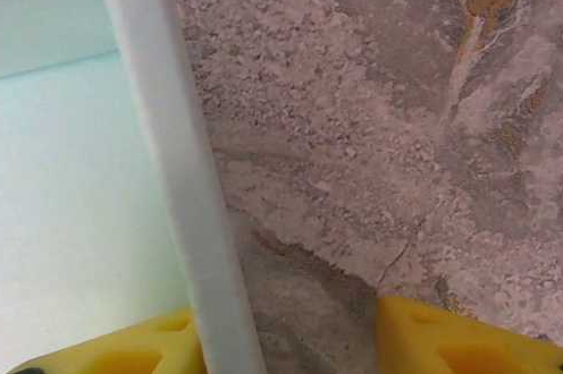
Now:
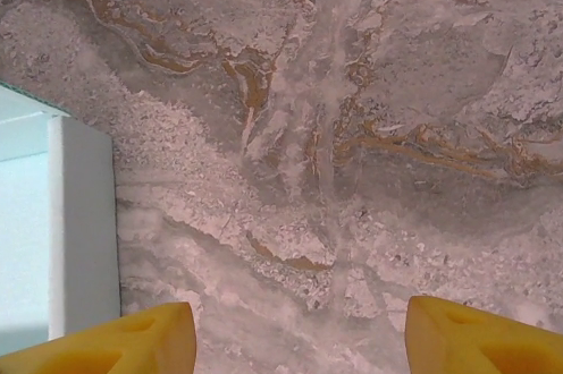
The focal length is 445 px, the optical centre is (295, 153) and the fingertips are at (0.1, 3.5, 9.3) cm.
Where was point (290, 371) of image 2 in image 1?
out of view
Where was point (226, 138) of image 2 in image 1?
[414, 78]
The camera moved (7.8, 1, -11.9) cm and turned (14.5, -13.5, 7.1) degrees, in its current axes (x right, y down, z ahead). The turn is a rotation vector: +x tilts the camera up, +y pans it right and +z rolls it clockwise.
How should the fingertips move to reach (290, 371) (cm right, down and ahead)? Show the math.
In image 1: out of view, so can't triangulate
Depth ≈ 18.2 cm
Right of the camera = (x − centre x) × depth ÷ focal length = (290 − 295) × 18.2 ÷ 445 = -0.2 cm
Down from the camera = (y − centre y) × depth ÷ focal length = (371 − 153) × 18.2 ÷ 445 = 8.9 cm
From the fingertips = (right, down, depth) − fingertips = (-0.2, 8.9, 18.2) − (0.1, 3.5, 9.3) = (-0.3, 5.4, 8.9) cm
Between the fingers? no
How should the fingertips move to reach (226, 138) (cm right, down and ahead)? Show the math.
In image 1: (414, 78)
Lens distortion: small
With the camera's turn undone = (414, 78) rotated by (-14.5, 13.5, -7.1) degrees = (529, 168)
Disparity in x = 529 − 226 = 303 px
Pixels from centre = 529 − 295 = 234 px
Depth = (focal length × move right − pixels from centre × move ahead) ÷ disparity = (445 × 7.8 − 234 × (-11.9)) ÷ 303 = (3471 − (-2784.6)) ÷ 303 = 6255.6 ÷ 303 = 20.6 cm
Right of the camera = (x − centre x) × depth ÷ focal length = (226 − 295) × 20.6 ÷ 445 = -3.2 cm
Down from the camera = (y − centre y) × depth ÷ focal length = (138 − 153) × 20.6 ÷ 445 = -0.7 cm
From the fingertips = (right, down, depth) − fingertips = (-3.2, -0.7, 20.6) − (0.1, 3.5, 9.3) = (-3.3, -4.2, 11.3) cm
Between the fingers? no
